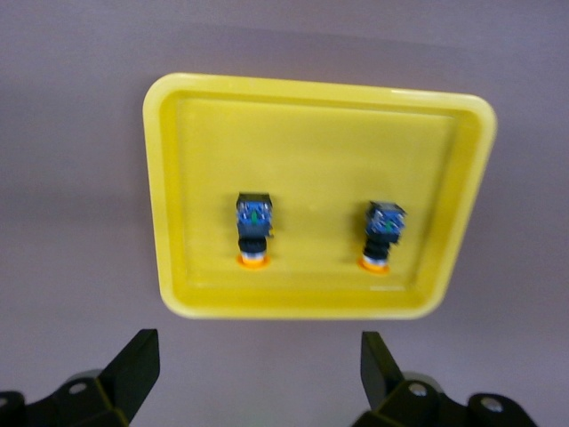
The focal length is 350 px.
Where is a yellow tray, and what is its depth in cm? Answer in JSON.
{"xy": [329, 149], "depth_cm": 35.8}
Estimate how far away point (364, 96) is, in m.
0.315
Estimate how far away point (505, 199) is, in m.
0.398
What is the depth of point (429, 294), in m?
0.419
